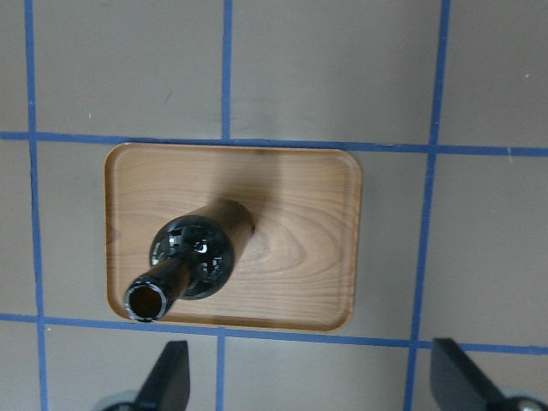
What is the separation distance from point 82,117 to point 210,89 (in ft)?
0.53

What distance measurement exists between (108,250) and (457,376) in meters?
0.46

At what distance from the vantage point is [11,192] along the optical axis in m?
0.50

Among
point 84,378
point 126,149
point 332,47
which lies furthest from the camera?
point 84,378

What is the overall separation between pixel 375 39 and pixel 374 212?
0.651ft

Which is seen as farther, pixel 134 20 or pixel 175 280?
pixel 134 20

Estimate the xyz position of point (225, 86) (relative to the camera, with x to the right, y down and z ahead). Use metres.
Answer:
(-0.061, -0.139, 0.467)

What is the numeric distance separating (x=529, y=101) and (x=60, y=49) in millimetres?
551

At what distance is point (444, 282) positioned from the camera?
481 millimetres

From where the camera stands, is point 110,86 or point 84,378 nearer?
point 110,86

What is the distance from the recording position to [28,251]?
1.679ft

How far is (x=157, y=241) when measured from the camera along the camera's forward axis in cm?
32.4

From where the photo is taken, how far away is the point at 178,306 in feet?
1.66

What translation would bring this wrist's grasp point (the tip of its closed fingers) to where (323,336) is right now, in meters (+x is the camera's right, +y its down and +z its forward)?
(0.046, 0.108, 0.340)

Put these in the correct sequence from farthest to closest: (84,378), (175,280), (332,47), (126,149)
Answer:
(84,378), (126,149), (332,47), (175,280)

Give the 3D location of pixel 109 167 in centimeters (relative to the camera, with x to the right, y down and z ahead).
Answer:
(-20.6, -4.6, 48.4)

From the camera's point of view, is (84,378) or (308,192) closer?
(308,192)

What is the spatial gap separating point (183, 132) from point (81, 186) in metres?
0.15

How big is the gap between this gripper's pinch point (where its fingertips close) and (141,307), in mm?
143

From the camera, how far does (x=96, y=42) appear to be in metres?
0.47

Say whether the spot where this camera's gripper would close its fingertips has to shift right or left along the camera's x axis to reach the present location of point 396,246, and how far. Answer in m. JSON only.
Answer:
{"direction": "right", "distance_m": 0.132}

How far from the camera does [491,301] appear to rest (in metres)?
0.48

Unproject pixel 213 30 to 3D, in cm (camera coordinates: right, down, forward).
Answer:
(-7.4, -20.2, 45.9)

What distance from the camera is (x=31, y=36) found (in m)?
0.47

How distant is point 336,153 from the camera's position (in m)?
0.47

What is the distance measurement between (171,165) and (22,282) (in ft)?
0.84

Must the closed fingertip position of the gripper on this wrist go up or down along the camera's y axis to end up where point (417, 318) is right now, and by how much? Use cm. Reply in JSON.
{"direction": "down", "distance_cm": 8.3}
